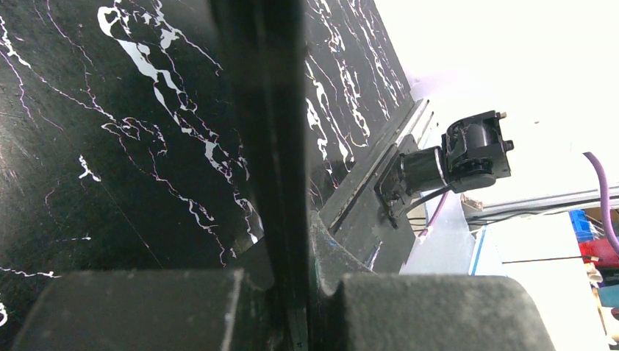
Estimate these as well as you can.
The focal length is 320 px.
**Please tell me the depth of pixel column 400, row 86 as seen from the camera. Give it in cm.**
60.4 cm

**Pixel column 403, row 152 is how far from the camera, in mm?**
524 mm

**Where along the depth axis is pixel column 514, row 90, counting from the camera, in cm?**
62.8 cm

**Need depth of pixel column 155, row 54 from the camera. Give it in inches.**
8.5 in

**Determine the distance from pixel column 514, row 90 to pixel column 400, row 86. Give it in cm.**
23.3 cm

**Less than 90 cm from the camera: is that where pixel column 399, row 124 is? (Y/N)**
Y

